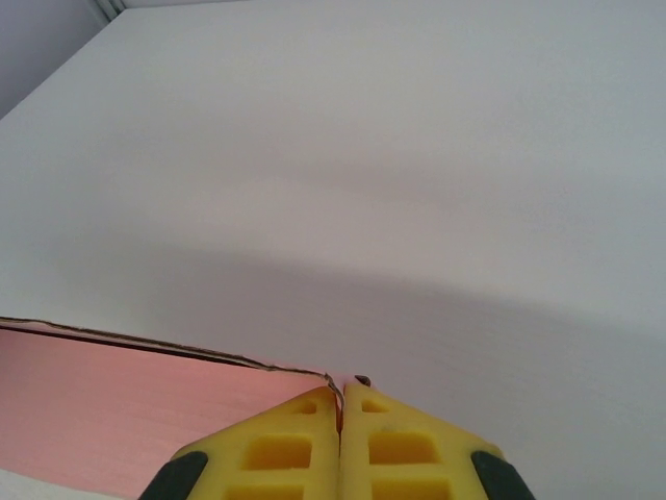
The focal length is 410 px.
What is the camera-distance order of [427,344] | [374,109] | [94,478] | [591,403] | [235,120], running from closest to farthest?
[94,478]
[591,403]
[427,344]
[374,109]
[235,120]

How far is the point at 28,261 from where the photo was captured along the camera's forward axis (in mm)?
335

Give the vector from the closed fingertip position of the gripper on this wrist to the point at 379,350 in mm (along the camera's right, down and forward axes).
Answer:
(23, 18, 123)

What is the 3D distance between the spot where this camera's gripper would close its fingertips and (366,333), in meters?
0.13

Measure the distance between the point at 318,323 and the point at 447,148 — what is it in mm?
154

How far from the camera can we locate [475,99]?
0.31m

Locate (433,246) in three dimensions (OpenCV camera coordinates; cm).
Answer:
(5.9, -0.2, 24.4)

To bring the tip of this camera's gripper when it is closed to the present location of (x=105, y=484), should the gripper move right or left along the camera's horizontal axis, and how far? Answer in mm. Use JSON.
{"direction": "left", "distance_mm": 81}

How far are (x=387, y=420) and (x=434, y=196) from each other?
0.21 meters

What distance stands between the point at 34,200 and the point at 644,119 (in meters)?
0.50

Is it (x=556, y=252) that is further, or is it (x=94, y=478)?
(x=556, y=252)

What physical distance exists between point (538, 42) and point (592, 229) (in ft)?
0.62

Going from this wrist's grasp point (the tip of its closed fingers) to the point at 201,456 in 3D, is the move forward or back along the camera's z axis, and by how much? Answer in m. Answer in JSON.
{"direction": "back", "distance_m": 0.031}

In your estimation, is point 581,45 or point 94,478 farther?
point 581,45

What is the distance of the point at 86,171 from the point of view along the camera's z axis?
390mm

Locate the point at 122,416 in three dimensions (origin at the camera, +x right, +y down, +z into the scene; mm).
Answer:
(-71, 55, 134)

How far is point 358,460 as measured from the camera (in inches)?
2.42

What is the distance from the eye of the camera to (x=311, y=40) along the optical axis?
42.3 cm

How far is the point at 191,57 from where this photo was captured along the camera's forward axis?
0.47 meters

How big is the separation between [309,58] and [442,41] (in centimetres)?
12.8

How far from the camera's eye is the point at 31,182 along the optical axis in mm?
405

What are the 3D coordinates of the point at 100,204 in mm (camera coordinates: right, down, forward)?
(-206, -39, 354)

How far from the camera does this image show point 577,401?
18.0 cm

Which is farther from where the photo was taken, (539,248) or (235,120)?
(235,120)

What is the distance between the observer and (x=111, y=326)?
272mm

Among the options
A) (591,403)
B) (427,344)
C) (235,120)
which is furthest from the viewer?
(235,120)

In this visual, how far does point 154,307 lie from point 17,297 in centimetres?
13.4
